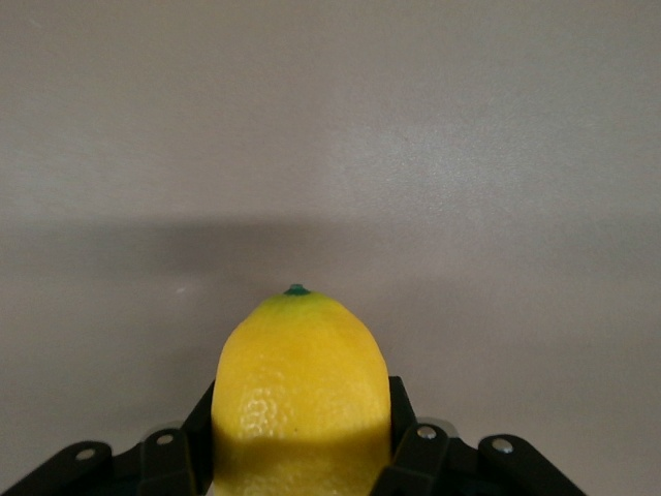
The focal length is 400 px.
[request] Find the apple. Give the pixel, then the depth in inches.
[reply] No apple in view
[request] Say the depth of the lemon.
[reply] About 4.4 inches
